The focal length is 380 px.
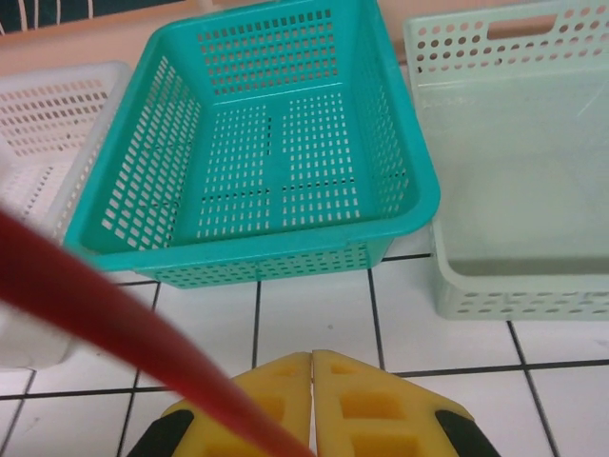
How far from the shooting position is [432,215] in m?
0.228

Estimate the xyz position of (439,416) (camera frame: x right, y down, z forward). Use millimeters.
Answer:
(22, 30, 61)

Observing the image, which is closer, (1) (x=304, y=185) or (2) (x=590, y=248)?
(2) (x=590, y=248)

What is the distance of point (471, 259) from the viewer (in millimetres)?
319

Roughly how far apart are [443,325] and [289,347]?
122 millimetres

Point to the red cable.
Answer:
(105, 324)

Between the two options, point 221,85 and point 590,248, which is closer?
point 590,248

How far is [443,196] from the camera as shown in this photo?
36.1 cm

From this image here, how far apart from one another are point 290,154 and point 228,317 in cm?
19.9

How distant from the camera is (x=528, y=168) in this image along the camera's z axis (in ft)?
1.199

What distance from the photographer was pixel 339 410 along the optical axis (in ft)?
0.211

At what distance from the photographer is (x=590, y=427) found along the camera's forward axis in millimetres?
238

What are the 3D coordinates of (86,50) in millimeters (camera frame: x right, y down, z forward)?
(-305, -253, 519)

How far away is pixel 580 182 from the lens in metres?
0.346

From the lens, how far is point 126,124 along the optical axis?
1.131 feet

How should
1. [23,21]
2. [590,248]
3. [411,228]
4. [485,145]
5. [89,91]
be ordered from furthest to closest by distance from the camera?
[23,21] → [89,91] → [485,145] → [590,248] → [411,228]

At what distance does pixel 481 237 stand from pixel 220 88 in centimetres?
37.0

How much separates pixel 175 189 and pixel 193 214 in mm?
31
